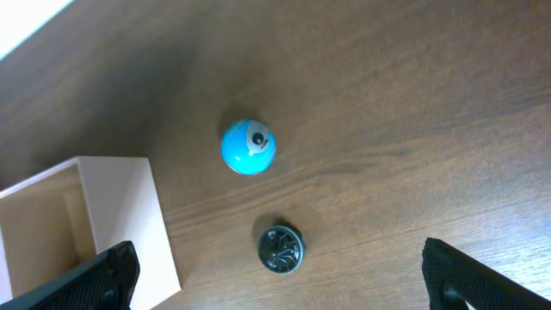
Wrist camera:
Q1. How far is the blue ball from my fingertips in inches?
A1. 7.7

